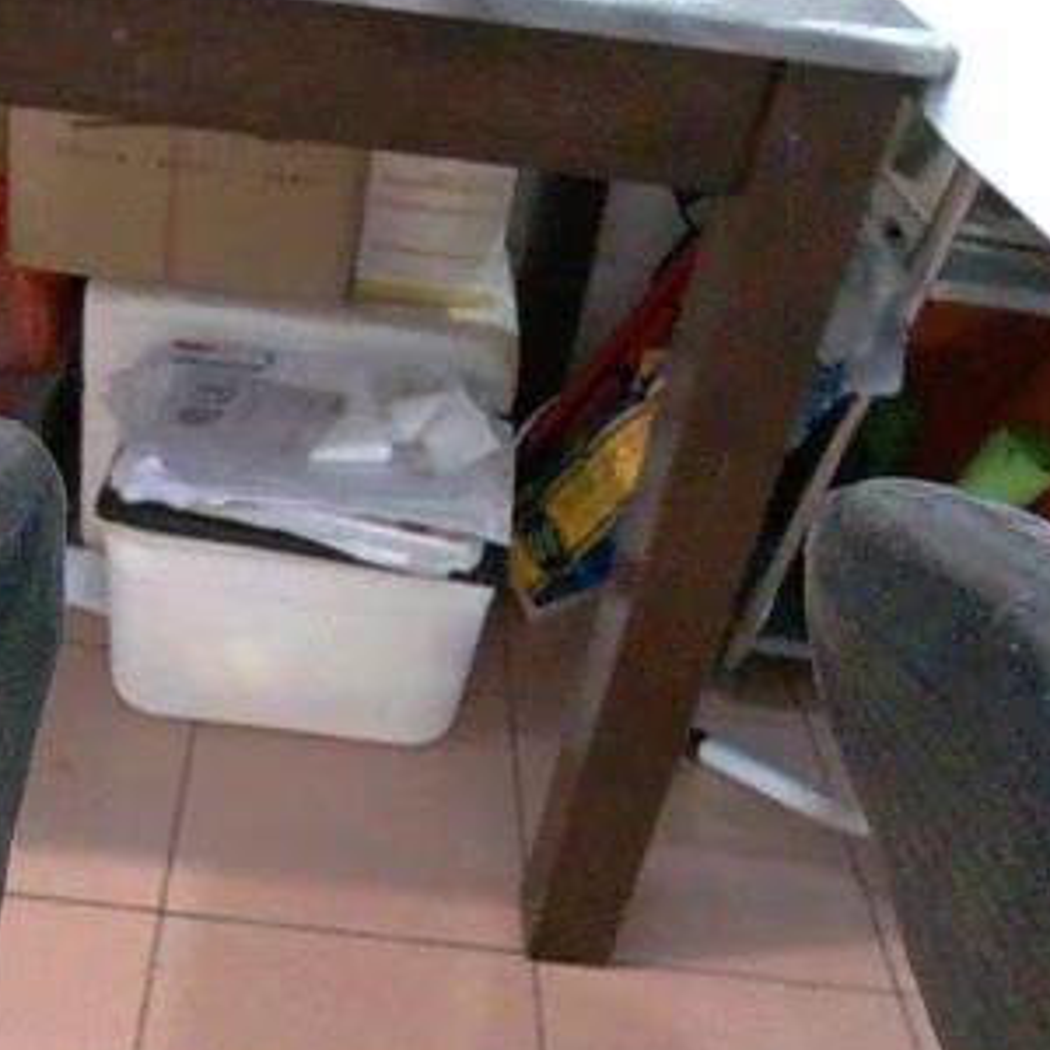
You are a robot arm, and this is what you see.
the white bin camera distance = 1075 mm.
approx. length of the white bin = 290 mm.
